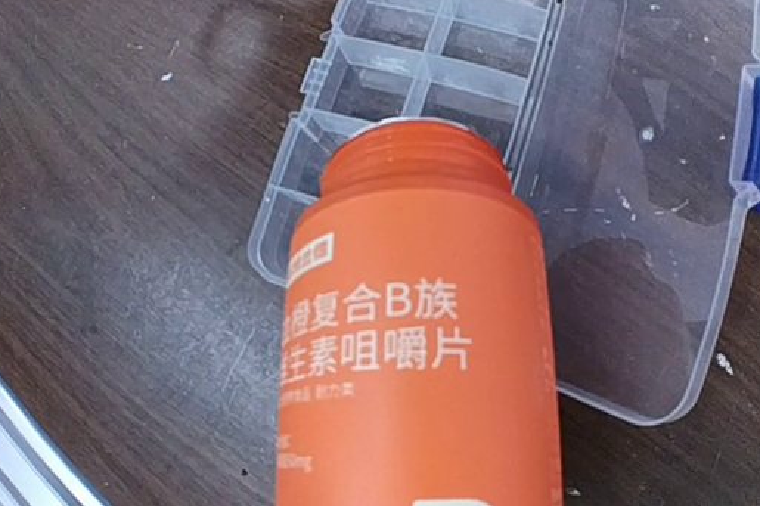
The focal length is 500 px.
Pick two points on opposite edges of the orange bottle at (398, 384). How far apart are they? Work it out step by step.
Actual size ~ 4.6 cm
Endpoints: (282, 384), (554, 384)
Size in the image = 554 - 282 = 272 px
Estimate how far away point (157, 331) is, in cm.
16.3
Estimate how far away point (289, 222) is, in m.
0.15
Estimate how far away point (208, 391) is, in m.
0.16
